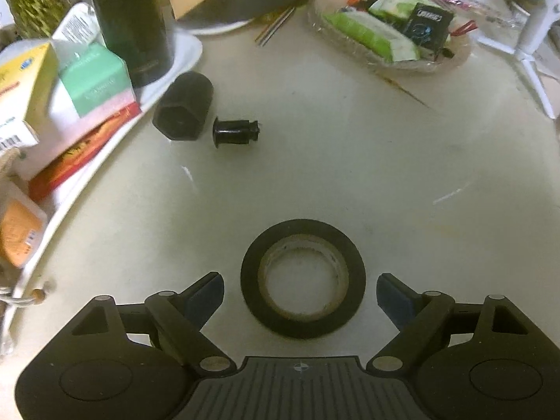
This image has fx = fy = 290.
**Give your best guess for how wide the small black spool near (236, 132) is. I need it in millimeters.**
19

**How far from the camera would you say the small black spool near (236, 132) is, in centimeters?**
21.3

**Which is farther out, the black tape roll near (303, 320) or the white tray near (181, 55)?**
white tray

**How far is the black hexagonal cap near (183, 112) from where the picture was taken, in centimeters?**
20.1

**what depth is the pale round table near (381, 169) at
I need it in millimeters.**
226

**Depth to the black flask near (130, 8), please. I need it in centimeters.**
18.0

